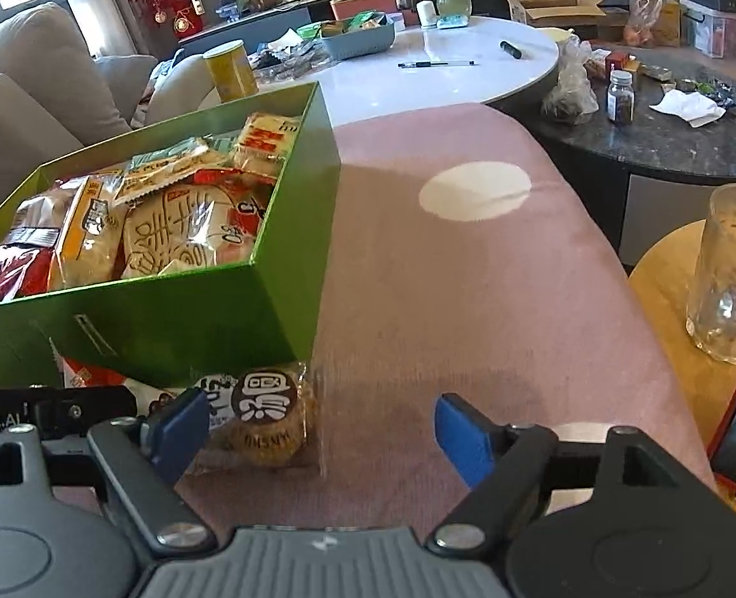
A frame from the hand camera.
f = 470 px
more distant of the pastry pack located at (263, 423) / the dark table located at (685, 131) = dark table
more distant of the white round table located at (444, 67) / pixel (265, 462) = white round table located at (444, 67)
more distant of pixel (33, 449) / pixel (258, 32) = pixel (258, 32)
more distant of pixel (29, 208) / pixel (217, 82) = pixel (217, 82)
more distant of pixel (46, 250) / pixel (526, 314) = pixel (46, 250)
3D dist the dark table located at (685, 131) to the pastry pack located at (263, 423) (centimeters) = 79.4
